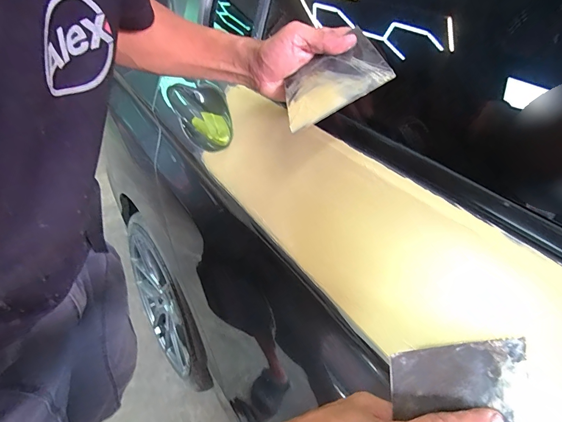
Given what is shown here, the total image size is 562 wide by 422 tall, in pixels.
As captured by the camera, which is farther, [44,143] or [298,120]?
[298,120]

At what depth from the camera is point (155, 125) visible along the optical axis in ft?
2.436

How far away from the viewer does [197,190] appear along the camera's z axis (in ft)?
2.361

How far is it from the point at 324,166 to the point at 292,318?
28.5 cm

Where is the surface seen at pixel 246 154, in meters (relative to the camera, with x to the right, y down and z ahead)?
(-0.049, -0.082, 0.497)

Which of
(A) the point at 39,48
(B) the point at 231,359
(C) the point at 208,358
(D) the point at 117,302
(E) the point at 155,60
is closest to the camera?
(A) the point at 39,48

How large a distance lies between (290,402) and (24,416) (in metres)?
0.483

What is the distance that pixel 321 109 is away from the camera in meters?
0.374

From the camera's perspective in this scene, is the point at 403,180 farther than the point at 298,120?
No

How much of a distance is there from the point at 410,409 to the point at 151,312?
3.841 feet

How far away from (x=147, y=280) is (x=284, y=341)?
74.2 centimetres

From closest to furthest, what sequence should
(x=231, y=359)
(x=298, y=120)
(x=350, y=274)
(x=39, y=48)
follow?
(x=39, y=48) → (x=350, y=274) → (x=298, y=120) → (x=231, y=359)

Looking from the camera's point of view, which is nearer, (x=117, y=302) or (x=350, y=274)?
(x=350, y=274)

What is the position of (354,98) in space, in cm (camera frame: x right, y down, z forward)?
(7.8, -11.9, 35.3)

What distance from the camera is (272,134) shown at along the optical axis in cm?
46.7

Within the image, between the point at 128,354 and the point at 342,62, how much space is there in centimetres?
71.7

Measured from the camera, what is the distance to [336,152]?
386mm

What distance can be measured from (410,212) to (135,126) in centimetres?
66.3

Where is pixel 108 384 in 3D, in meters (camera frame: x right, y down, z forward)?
(-0.346, 0.350, 0.683)

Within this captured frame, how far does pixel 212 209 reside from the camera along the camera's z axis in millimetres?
707

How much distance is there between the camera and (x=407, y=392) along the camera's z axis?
26.0 cm

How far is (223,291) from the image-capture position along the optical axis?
31.36 inches

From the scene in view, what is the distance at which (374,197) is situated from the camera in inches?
13.45
